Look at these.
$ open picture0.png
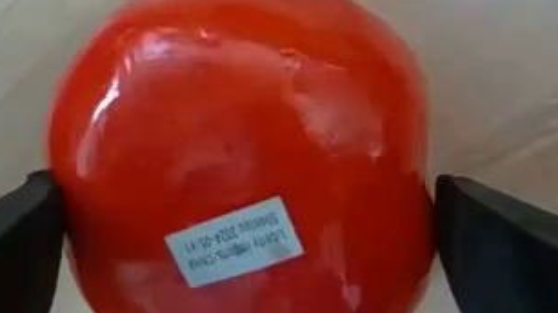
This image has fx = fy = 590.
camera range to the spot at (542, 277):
84 mm
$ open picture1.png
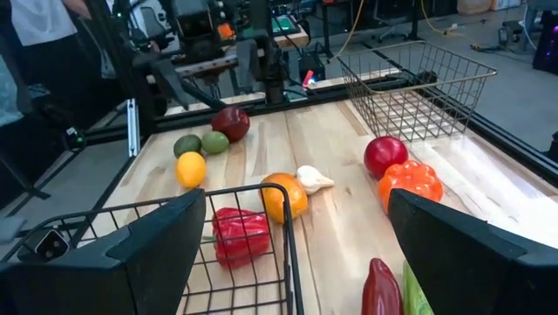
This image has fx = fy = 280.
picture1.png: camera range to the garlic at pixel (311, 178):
446 mm
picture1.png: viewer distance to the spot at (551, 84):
2374 mm
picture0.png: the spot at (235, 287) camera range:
95 mm
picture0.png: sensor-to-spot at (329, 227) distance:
94 mm
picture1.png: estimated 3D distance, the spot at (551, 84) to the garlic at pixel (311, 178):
3046 mm
